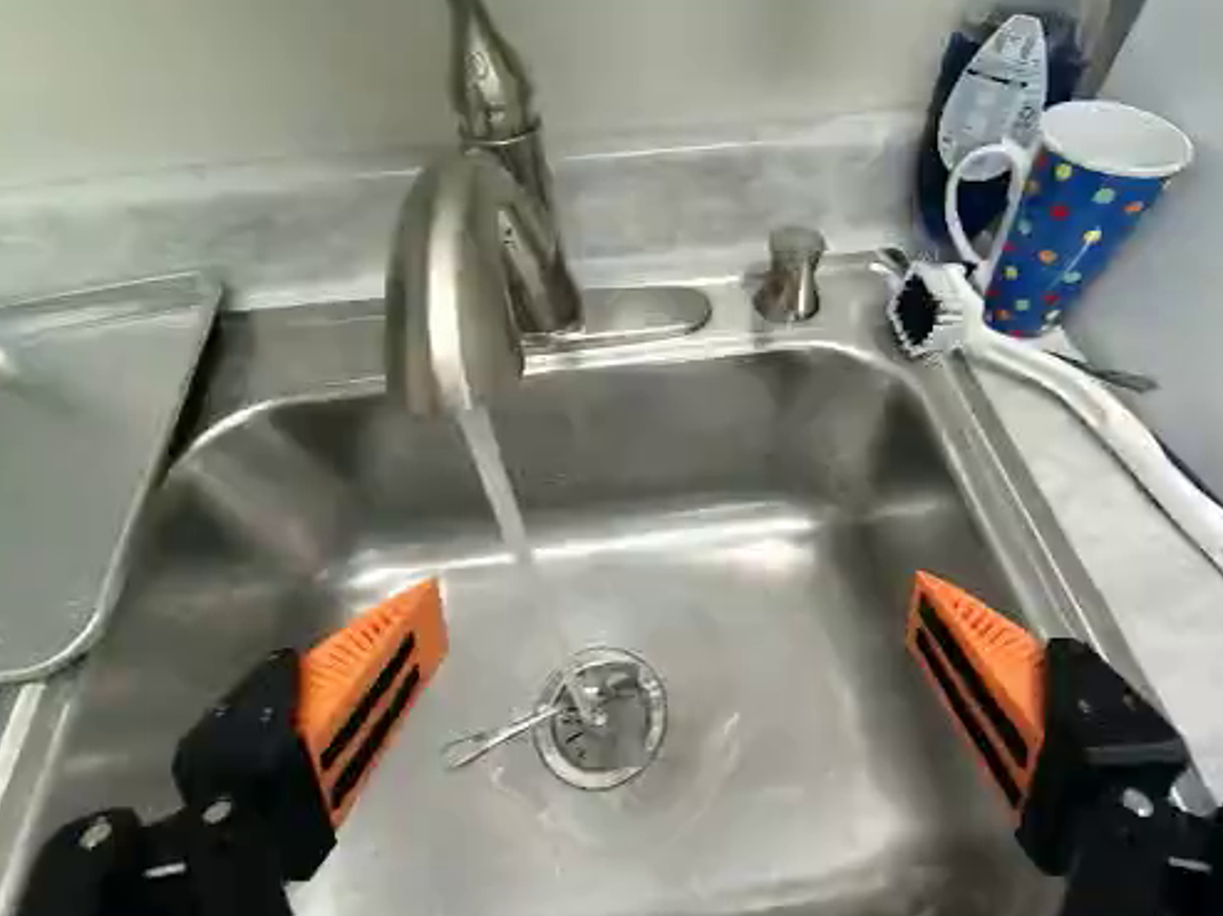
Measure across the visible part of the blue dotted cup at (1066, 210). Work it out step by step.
True size: about 10.5 cm
Edge pixels: (990, 144), (1114, 252)
Size in pixels = sqrt((1114 - 990)^2 + (252 - 144)^2) = 164 px
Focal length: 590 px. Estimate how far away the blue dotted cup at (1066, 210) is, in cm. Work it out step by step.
Depth = focal length * true size / size in pixels = 590 * 10.5 / 164 = 37.8 cm
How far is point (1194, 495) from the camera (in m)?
0.350
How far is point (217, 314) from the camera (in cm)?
47.8
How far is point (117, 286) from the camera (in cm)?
46.3
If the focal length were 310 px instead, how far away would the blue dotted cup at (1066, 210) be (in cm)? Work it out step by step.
Depth = focal length * true size / size in pixels = 310 * 10.5 / 164 = 19.8 cm
